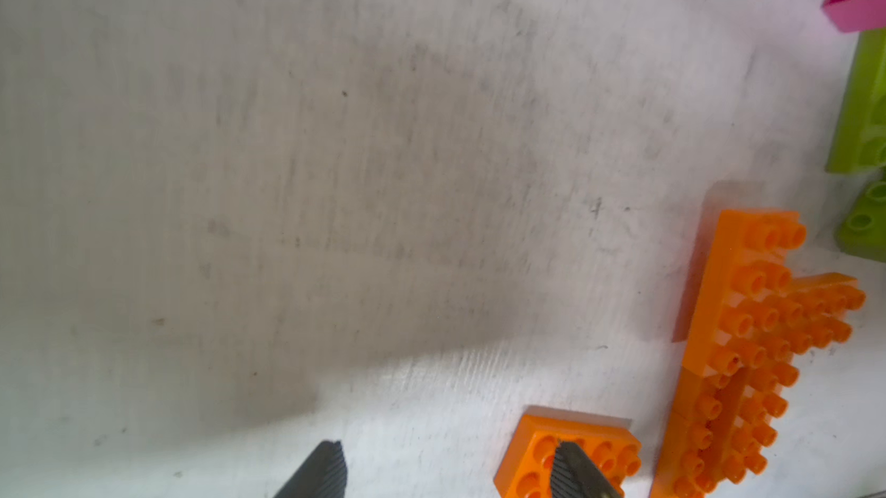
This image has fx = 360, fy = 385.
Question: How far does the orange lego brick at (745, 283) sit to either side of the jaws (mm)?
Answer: 110 mm to the right

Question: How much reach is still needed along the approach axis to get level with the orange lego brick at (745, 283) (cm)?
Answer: 5 cm

